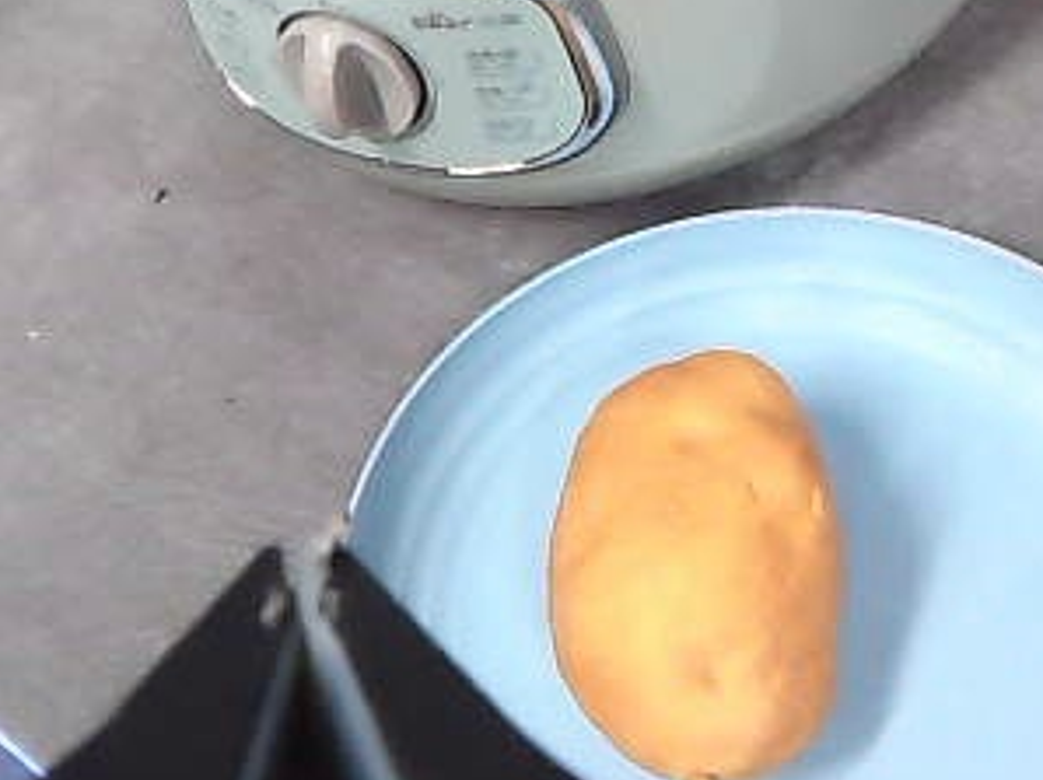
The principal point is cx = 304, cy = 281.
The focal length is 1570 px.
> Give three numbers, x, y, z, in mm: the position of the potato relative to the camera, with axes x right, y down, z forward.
(80, 52, 318)
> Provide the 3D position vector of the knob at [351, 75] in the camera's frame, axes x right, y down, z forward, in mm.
(11, -50, 381)
